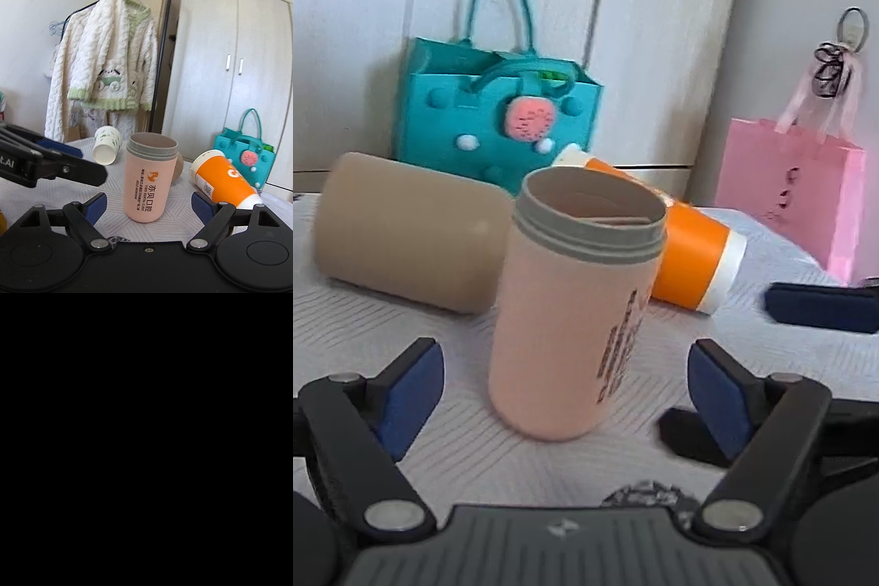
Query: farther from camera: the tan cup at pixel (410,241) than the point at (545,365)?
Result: Yes.
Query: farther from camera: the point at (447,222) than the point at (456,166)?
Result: No.
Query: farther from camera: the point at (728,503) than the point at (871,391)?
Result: No.
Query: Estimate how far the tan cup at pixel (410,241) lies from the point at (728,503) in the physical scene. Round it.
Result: 10 in.
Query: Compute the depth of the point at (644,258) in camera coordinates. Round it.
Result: 8 in.
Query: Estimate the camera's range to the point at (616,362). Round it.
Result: 9 in.
